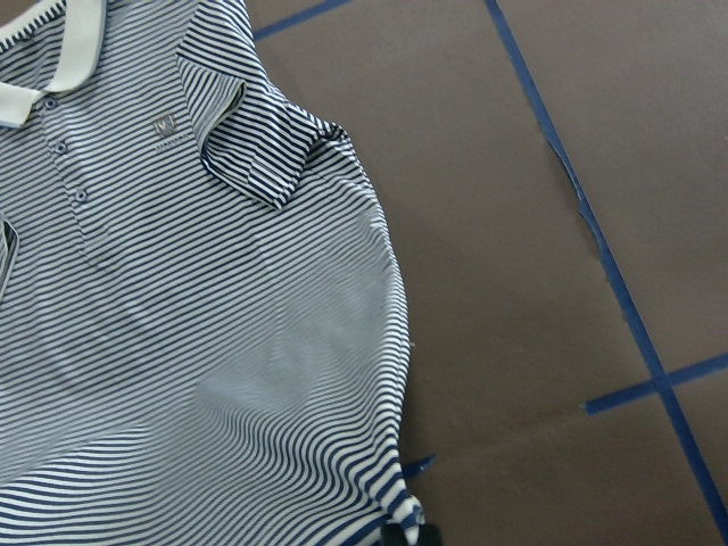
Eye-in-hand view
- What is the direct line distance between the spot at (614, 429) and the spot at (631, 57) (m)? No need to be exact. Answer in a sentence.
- From the spot at (614, 429) to the spot at (631, 57) it is 0.30 metres.
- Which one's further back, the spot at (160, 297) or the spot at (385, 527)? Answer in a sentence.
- Given the spot at (160, 297) and the spot at (385, 527), the farther one from the lens is the spot at (160, 297).
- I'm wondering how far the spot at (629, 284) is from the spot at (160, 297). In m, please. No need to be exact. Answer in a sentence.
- The spot at (629, 284) lies at a distance from the spot at (160, 297) of about 0.37 metres.
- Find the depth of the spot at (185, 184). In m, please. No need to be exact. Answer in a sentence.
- The distance from the camera to the spot at (185, 184) is 0.45 metres.
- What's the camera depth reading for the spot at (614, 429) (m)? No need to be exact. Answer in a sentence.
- The distance between the lens and the spot at (614, 429) is 0.39 metres.
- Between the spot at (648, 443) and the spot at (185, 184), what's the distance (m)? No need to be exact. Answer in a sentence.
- As the crow flies, the spot at (648, 443) to the spot at (185, 184) is 0.42 metres.
